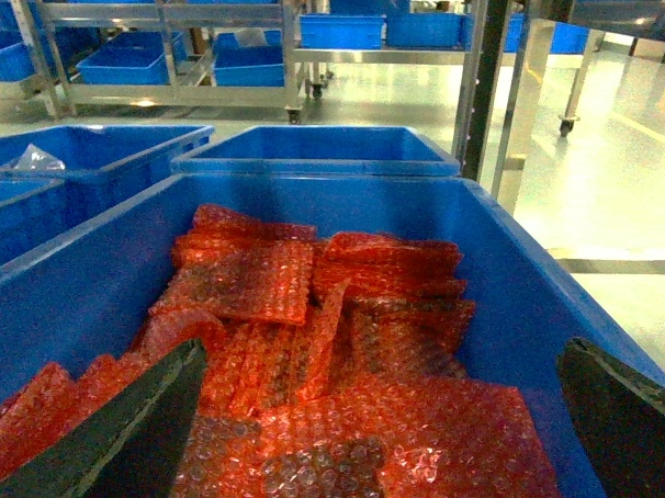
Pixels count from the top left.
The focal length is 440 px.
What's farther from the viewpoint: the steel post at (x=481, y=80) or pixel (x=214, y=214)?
steel post at (x=481, y=80)
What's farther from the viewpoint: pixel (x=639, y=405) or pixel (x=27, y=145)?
pixel (x=27, y=145)
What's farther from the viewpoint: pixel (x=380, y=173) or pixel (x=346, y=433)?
pixel (x=380, y=173)
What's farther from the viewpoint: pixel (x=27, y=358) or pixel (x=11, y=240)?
pixel (x=11, y=240)
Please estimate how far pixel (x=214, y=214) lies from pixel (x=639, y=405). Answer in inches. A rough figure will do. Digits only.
18
